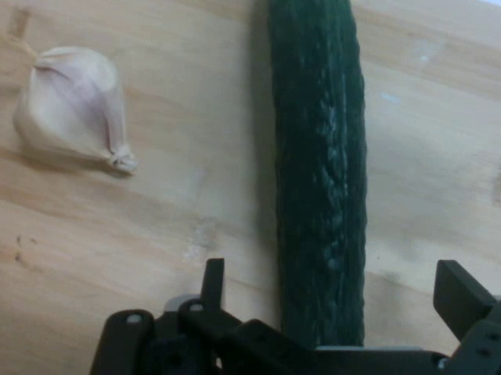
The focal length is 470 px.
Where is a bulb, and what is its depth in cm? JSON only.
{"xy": [73, 105], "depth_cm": 19.2}
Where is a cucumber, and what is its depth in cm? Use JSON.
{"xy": [320, 173], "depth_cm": 19.4}
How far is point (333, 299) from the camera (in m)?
0.193
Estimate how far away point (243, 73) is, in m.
0.231
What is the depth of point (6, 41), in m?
0.235
